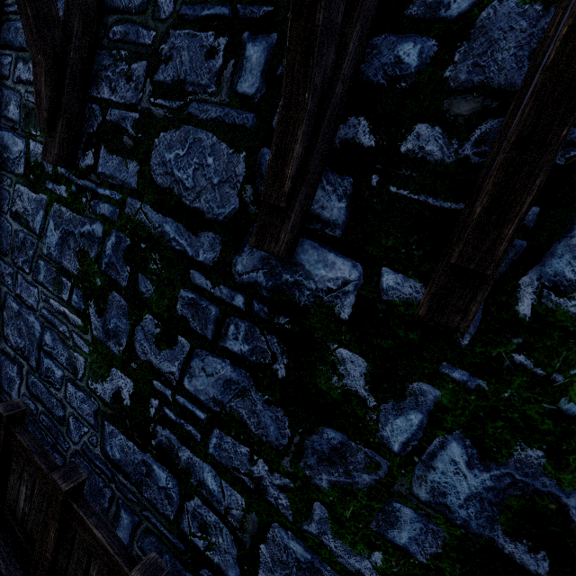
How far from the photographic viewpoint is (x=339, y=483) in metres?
1.54

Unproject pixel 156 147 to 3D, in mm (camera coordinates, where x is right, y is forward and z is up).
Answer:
(-934, 2041, 998)

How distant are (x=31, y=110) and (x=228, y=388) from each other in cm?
324

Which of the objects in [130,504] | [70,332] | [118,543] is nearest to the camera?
[118,543]

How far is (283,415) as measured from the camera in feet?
5.50

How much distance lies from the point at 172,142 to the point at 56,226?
5.10ft

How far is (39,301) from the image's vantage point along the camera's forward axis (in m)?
2.83

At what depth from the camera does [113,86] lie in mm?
2213

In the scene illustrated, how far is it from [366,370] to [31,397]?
349 centimetres

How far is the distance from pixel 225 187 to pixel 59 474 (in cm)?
243

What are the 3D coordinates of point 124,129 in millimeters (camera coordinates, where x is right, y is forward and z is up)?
(-1235, 2178, 1201)

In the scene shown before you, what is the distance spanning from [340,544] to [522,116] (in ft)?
6.81

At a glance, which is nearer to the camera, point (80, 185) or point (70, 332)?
point (80, 185)

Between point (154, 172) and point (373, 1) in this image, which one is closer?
point (373, 1)

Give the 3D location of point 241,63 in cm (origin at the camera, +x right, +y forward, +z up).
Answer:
(-27, 170, 133)

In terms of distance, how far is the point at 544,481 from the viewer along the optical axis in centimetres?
116

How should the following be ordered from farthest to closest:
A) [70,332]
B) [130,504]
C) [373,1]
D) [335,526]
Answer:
[70,332] > [130,504] > [335,526] > [373,1]

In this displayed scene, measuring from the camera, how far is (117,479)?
2.40 meters

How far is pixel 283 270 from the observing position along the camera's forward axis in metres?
1.64

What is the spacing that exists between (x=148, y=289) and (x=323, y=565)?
204 cm

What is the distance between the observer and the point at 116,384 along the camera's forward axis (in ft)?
7.72

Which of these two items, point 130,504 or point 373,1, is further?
point 130,504

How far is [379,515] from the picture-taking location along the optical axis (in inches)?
57.4
